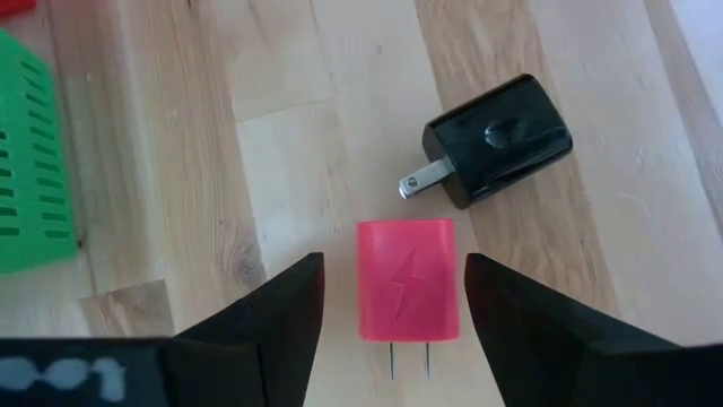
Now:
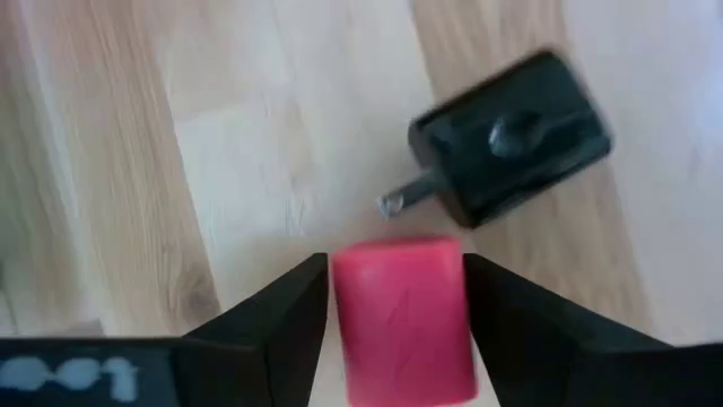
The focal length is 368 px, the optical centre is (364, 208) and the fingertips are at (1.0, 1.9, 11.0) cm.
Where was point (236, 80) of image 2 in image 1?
[288, 91]
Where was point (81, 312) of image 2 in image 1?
[149, 274]
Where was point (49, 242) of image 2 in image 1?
[127, 216]
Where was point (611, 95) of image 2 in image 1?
[577, 111]
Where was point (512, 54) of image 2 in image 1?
[502, 79]
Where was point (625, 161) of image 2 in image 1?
[588, 162]
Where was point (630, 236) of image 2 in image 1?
[594, 221]
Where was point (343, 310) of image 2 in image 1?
[362, 267]
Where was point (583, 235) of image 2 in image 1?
[557, 220]
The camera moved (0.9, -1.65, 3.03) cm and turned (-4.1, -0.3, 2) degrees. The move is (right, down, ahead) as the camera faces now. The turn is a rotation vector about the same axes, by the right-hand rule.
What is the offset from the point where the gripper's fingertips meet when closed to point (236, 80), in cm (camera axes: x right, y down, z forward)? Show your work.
Same point in image 1: (288, 91)
Lens distortion: small
With the camera's turn undone = (288, 91) rotated by (4.1, 0.3, -2) degrees = (283, 64)
Disparity in x = 283 - 236 = 47 px
Pixels from centre = 283 - 364 = -81 px
Depth = (focal length * move right - pixels from centre * move ahead) / disparity = (368 * 0.9 - (-81) * 3.03) / 47 = (331.2 - (-245.43)) / 47 = 576.63 / 47 = 12.3 cm
Right of the camera = (x - centre x) * depth / focal length = (236 - 364) * 12.3 / 368 = -4.3 cm
Down from the camera = (y - centre y) * depth / focal length = (80 - 208) * 12.3 / 368 = -4.3 cm
Offset = (right, down, depth) - fingertips = (-4.3, -4.3, 12.3) - (1.0, 1.9, 11.0) = (-5.3, -6.2, 1.3) cm
Between the fingers? no
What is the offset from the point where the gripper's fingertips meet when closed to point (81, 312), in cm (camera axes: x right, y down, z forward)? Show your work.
Same point in image 1: (149, 274)
Lens distortion: small
With the camera's turn undone = (149, 274) rotated by (4.1, 0.3, -2) degrees = (156, 254)
Disparity in x = 156 - 81 = 75 px
Pixels from centre = 156 - 364 = -208 px
Depth = (focal length * move right - pixels from centre * move ahead) / disparity = (368 * 0.9 - (-208) * 3.03) / 75 = (331.2 - (-630.24)) / 75 = 961.44 / 75 = 12.8 cm
Right of the camera ~ -10.0 cm
Down from the camera ~ 3.7 cm
Offset = (right, down, depth) - fingertips = (-10.0, 3.7, 12.8) - (1.0, 1.9, 11.0) = (-11.0, 1.8, 1.8) cm
Between the fingers? no
